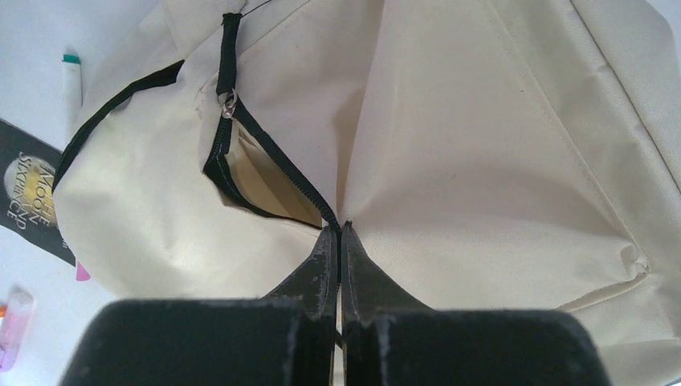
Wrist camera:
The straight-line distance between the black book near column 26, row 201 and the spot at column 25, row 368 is 8.9 in.
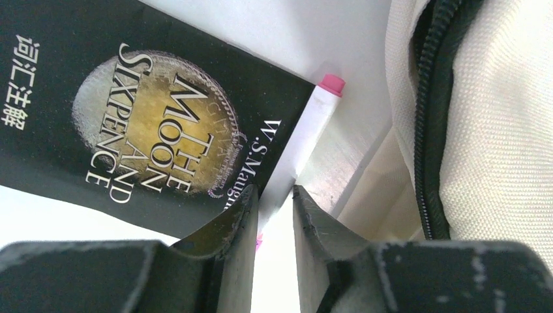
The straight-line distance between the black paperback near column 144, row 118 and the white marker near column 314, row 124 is 3.2 in.
